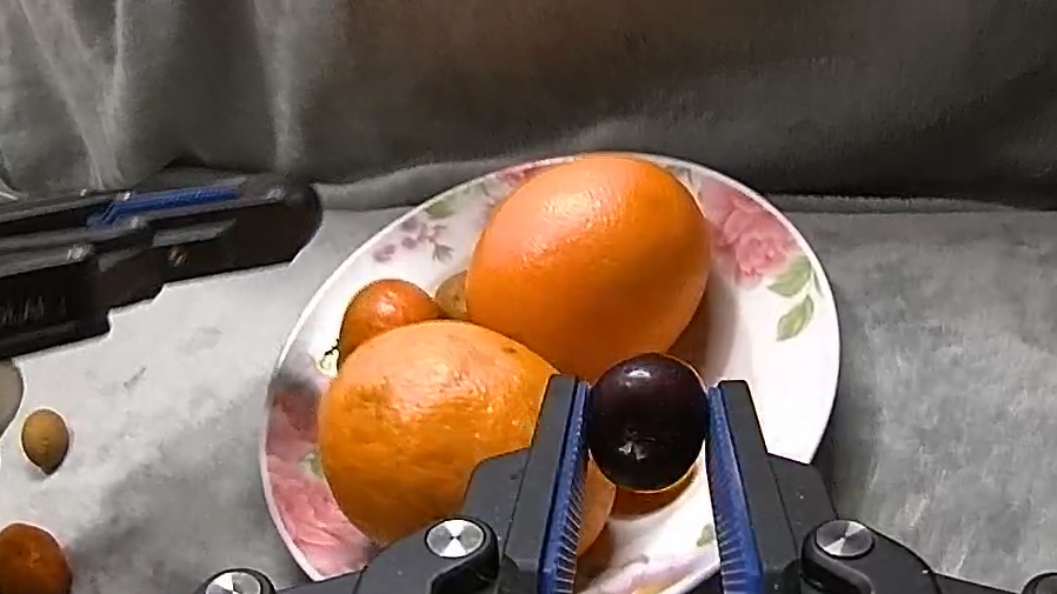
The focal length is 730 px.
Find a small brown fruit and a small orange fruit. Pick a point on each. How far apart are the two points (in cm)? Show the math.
Small brown fruit: at (47, 438), depth ~ 23.7 cm
Small orange fruit: at (590, 262), depth ~ 18.7 cm
Gap across the image ~ 27.1 cm
Depth gap = 23.7 - 18.7 = 5.0 cm
Total distance = sqrt(gap across the image**2 + depth gap**2) = sqrt(27.1**2 + 5.0**2) = 27.6 cm
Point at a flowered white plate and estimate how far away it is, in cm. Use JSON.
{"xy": [766, 299], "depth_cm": 21.3}
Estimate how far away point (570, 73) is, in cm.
27.3
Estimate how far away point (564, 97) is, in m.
0.283
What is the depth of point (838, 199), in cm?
27.1
